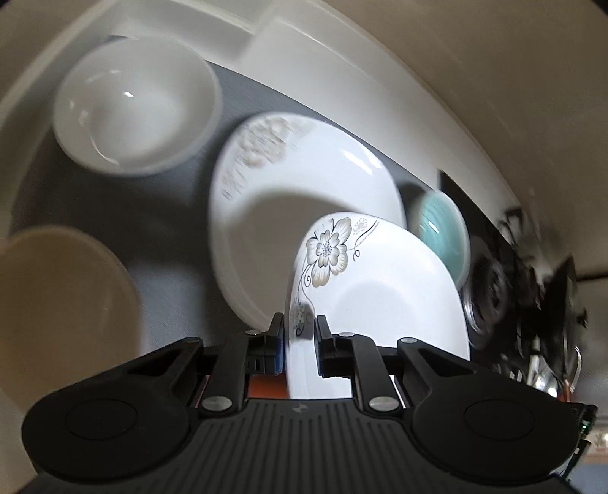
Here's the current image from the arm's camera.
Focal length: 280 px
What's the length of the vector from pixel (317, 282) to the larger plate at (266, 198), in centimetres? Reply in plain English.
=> The segment joining pixel (317, 282) and the larger plate at (266, 198) has a length of 9.6 cm.
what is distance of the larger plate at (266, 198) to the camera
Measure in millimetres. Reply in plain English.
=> The depth of the larger plate at (266, 198) is 240 mm.
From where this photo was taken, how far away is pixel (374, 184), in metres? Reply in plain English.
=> From where the picture was taken, pixel (374, 184) is about 0.296 m away.
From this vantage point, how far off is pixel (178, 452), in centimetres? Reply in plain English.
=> Looking through the camera, pixel (178, 452) is about 4.2 cm away.
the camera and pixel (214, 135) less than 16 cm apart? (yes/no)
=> no
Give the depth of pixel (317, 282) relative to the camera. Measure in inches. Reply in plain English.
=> Along the camera's viewing axis, pixel (317, 282) is 7.2 in out.
